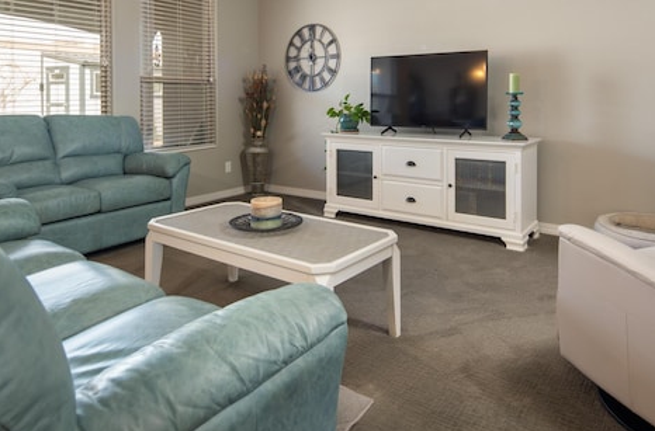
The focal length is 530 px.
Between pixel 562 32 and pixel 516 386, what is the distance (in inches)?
118

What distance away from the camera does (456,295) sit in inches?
113

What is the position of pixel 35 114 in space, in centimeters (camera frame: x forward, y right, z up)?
(415, -224, 78)

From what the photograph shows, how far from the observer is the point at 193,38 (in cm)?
530

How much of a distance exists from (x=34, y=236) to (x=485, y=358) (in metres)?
2.04

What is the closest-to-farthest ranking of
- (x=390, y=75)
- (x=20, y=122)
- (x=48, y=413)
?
1. (x=48, y=413)
2. (x=20, y=122)
3. (x=390, y=75)

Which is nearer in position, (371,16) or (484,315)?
(484,315)

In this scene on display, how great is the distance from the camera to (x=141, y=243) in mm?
3996

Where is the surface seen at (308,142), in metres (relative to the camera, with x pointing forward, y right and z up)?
(5.68, -0.20, 0.79)

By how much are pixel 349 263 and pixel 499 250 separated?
2048mm

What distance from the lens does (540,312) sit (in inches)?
103

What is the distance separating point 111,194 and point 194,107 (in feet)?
6.49

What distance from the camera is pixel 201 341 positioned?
0.93m

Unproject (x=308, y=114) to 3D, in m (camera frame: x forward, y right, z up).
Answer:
(5.63, -0.20, 1.08)

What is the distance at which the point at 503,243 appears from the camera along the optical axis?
3869mm

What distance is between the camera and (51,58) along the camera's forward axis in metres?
4.23

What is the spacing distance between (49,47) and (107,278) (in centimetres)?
320

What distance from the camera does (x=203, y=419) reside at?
85 centimetres

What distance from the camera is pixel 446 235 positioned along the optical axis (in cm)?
416

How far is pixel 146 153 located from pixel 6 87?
1.09 metres

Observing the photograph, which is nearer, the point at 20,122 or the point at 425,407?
the point at 425,407

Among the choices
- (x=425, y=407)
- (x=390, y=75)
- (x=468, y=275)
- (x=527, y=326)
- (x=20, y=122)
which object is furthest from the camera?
(x=390, y=75)

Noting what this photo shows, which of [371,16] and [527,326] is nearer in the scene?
[527,326]
